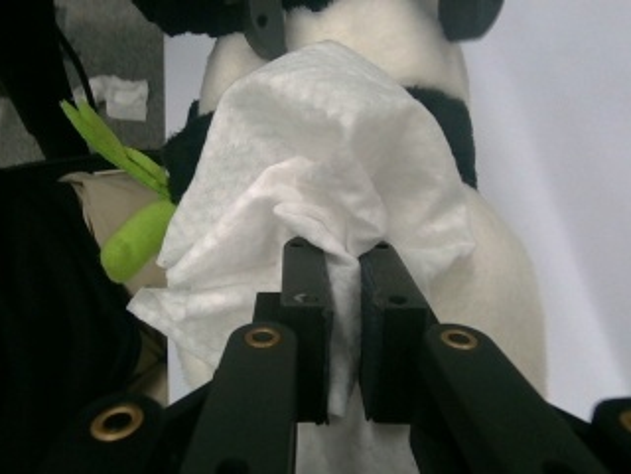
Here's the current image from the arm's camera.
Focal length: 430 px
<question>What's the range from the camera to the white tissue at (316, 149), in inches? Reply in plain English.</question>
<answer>Looking through the camera, the white tissue at (316, 149) is about 3.8 inches away.</answer>
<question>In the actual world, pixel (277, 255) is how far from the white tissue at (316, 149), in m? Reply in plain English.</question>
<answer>distance from pixel (277, 255) to the white tissue at (316, 149) is roughly 0.031 metres</answer>
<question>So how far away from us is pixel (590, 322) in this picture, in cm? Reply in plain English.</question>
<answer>The range from the camera to pixel (590, 322) is 23.4 centimetres.</answer>
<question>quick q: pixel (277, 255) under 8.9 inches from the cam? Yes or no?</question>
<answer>Yes.</answer>
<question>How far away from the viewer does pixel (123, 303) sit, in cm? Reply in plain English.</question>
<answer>In this image, the depth of pixel (123, 303) is roughly 33.2 centimetres.</answer>
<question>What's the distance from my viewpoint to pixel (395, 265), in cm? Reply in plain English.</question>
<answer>Pixel (395, 265) lies at roughly 9.1 centimetres from the camera.</answer>
